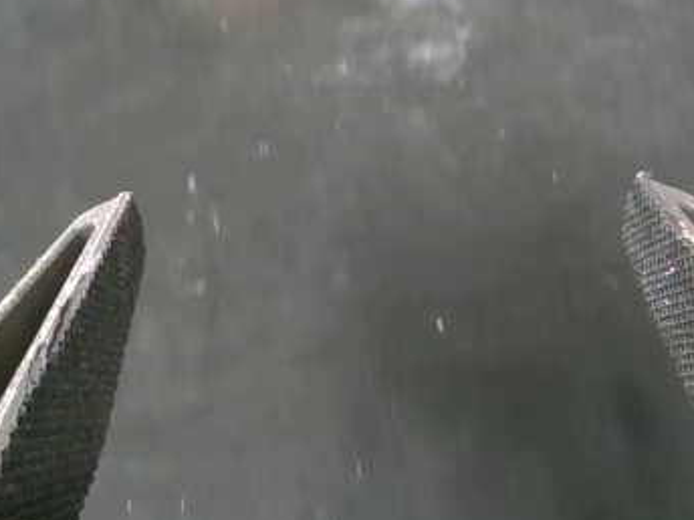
Q1. What depth would a depth sensor at the camera report for pixel (416, 514)?
A1. About 10.2 inches.

Q2. What depth would a depth sensor at the camera report for pixel (11, 192)?
A2. About 13.6 inches.

Q3. What depth would a depth sensor at the camera report for pixel (432, 339)?
A3. About 11.3 inches.

Q4. What depth would a depth sensor at the camera report for pixel (501, 89)?
A4. About 13.2 inches.

Q5. What depth would a depth sensor at the camera report for pixel (463, 83)?
A5. About 13.4 inches.

Q6. What depth would a depth sensor at the camera report for pixel (343, 468)?
A6. About 10.6 inches.

